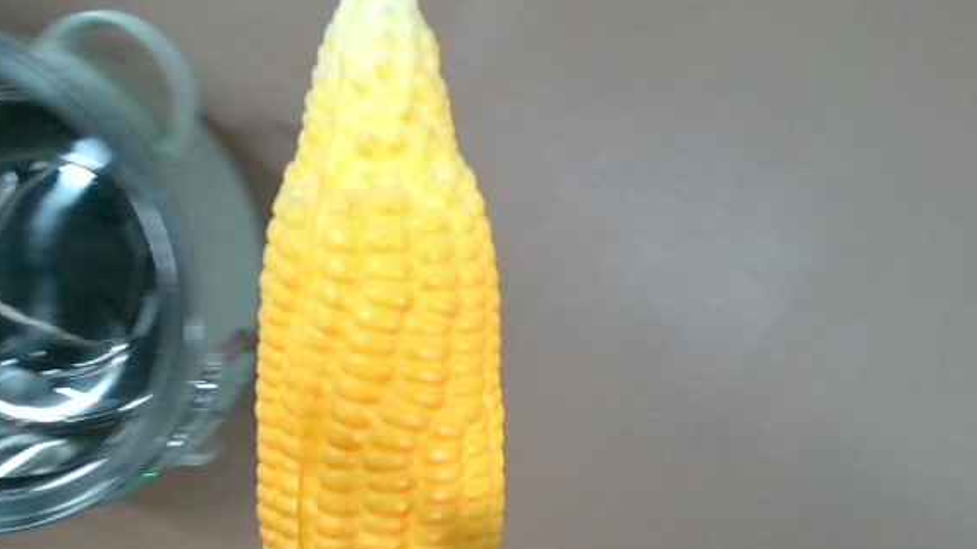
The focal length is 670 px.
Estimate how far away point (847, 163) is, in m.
0.41
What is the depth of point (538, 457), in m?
0.46
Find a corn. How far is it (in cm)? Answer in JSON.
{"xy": [380, 410], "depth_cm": 10.9}
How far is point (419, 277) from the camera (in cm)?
10.6
